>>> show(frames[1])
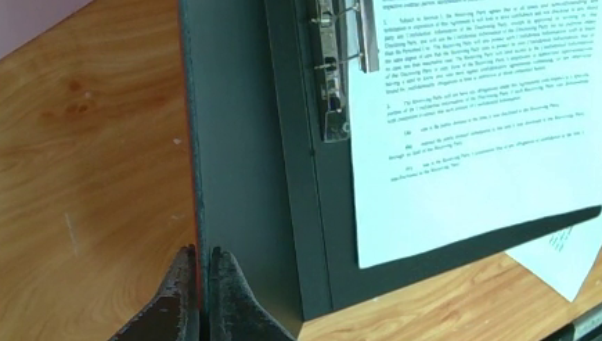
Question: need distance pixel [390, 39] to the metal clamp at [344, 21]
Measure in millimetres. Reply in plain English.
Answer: approx 34mm

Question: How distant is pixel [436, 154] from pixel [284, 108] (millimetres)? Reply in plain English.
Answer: About 112mm.

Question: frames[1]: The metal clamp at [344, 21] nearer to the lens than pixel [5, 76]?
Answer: No.

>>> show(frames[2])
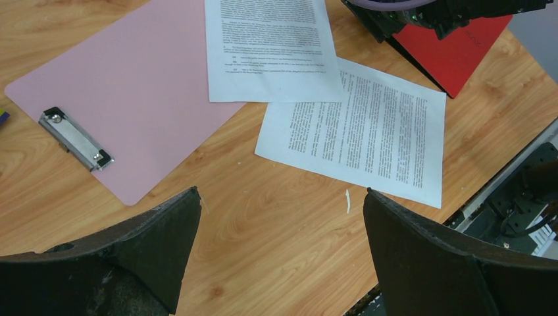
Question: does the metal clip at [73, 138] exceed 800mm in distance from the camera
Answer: No.

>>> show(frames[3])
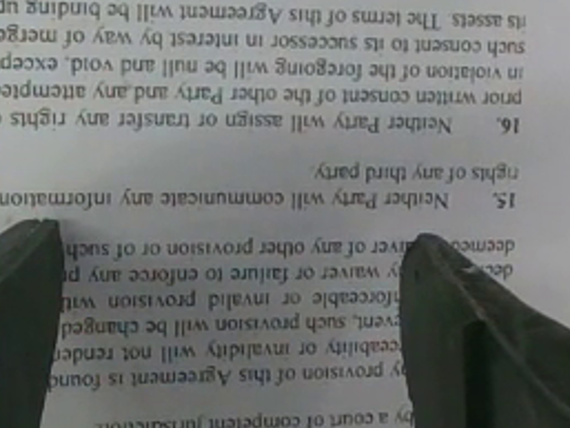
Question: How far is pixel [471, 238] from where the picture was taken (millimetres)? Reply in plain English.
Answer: I'd estimate 166mm.

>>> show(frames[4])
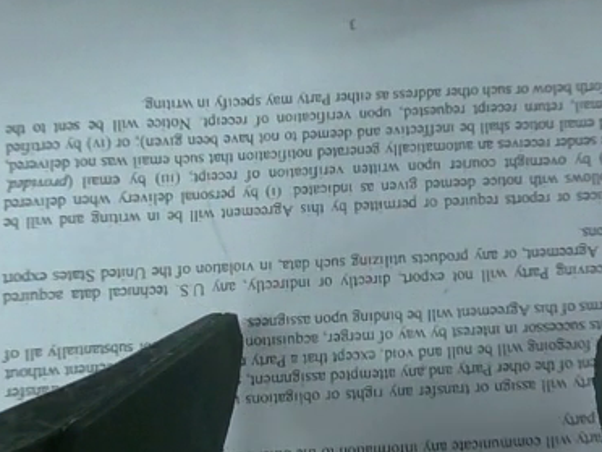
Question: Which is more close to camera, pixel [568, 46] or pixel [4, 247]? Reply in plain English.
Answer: Pixel [568, 46] is closer.

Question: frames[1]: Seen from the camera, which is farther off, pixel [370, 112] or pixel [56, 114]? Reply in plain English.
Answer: The farther one is pixel [370, 112].

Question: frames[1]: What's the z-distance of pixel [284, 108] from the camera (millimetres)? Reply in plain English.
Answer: Depth: 327mm.

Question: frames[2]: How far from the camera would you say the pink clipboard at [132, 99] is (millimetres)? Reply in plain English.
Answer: 378mm, roughly.

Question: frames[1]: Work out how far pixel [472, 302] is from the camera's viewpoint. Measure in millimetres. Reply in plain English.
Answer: Close to 425mm.

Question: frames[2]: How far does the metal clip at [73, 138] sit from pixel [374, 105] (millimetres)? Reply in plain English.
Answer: The distance is about 428mm.

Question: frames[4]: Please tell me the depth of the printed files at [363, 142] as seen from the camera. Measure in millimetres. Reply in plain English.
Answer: Looks like 172mm.

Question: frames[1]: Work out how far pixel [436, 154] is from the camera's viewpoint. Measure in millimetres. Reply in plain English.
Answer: The camera is 386mm from pixel [436, 154].

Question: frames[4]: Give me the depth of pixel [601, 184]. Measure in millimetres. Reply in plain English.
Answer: Close to 160mm.

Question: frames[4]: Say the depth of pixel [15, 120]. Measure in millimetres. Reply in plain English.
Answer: Maybe 189mm.

